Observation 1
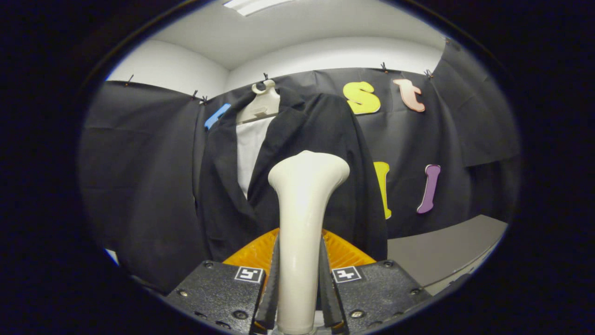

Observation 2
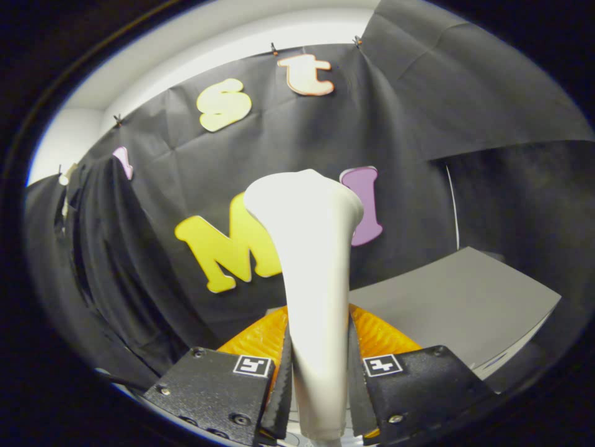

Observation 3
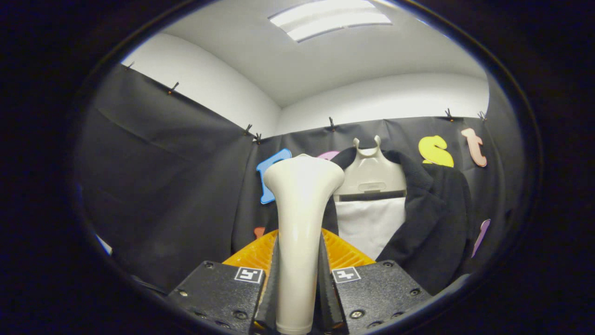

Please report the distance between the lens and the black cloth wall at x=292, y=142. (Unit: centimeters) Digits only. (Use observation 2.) 60.4
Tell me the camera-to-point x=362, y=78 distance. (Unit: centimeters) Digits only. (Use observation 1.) 69.1
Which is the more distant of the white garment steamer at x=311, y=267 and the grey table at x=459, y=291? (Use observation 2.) grey table
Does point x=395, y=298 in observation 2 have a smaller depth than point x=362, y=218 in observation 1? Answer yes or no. no
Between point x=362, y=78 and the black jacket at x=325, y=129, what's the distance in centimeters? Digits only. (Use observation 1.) 76.0
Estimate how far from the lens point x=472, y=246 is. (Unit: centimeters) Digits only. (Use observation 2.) 47.4
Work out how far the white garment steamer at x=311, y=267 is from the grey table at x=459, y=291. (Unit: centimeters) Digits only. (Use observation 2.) 31.8
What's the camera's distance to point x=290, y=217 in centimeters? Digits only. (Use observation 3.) 11.4
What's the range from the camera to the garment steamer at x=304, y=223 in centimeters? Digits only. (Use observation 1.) 11.0
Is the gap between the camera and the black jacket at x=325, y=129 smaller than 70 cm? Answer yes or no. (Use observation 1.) yes
